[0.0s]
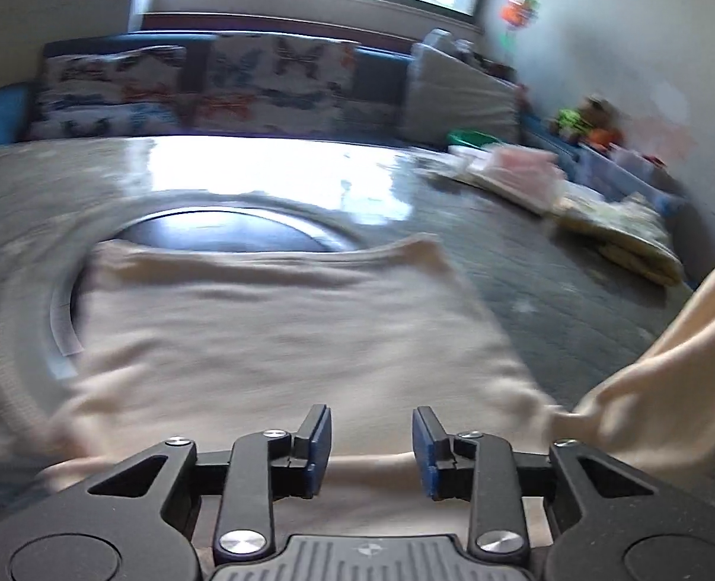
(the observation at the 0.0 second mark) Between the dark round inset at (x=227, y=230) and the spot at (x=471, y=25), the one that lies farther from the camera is the spot at (x=471, y=25).
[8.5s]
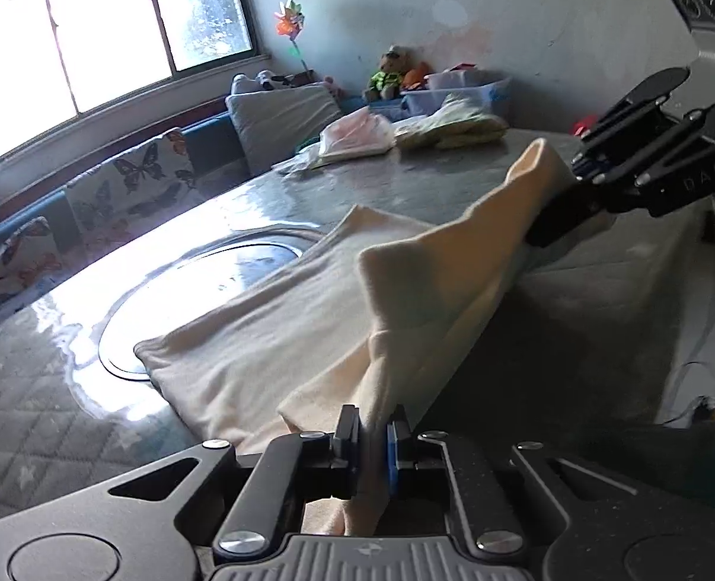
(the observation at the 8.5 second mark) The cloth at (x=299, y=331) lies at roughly 0.328 m from the camera.
